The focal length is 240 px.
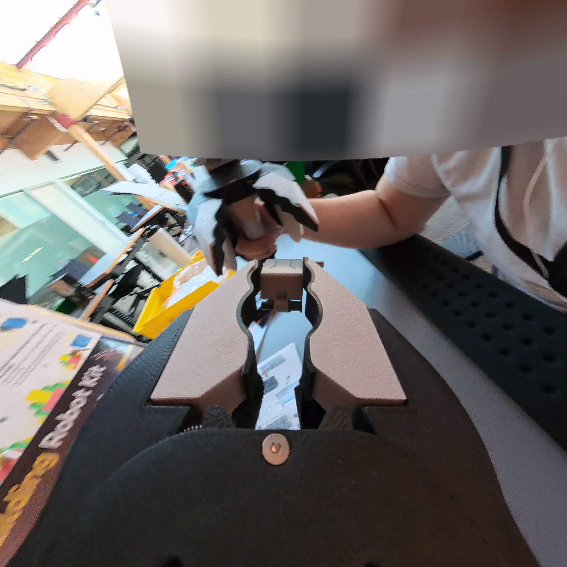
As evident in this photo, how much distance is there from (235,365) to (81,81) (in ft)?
23.30

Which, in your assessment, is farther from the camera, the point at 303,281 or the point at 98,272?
the point at 98,272

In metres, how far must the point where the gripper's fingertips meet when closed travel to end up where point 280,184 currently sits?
0.10

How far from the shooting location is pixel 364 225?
384 millimetres

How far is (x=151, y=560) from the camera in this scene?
0.04 metres

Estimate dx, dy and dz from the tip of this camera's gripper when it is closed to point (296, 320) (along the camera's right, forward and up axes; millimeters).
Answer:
(28, 339, -91)

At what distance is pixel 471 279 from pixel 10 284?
2092 millimetres

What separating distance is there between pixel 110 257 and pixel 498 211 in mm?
3284

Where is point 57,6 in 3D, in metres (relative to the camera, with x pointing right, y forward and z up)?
(-3.877, 4.085, 4.749)

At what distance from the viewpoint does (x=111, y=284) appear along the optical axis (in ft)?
6.95

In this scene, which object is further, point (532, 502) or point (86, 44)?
point (86, 44)

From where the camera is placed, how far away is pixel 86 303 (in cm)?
203.8

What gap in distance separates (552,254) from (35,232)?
6.67 metres

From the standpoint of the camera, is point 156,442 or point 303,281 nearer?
point 156,442

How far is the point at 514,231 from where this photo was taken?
25.4 centimetres

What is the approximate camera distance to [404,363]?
0.07m

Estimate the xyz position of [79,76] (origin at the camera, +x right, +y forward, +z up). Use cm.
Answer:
(-389.8, 454.0, 394.3)

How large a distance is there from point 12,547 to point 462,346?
493 mm

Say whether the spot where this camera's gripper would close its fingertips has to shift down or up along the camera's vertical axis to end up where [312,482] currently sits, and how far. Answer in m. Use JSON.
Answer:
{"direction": "down", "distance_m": 0.052}

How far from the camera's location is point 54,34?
164.41 inches

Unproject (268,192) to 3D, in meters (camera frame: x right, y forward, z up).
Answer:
(-0.014, 0.220, 0.084)

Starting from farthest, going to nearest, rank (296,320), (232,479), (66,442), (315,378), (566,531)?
(296,320) > (66,442) > (566,531) > (315,378) > (232,479)

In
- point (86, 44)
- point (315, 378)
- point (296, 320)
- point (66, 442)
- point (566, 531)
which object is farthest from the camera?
point (86, 44)

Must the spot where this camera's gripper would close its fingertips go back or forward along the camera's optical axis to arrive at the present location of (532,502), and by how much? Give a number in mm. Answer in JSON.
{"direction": "forward", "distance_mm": 43}

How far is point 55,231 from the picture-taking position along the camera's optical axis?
4911 millimetres

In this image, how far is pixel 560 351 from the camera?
0.23 meters

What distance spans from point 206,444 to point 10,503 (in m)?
0.35
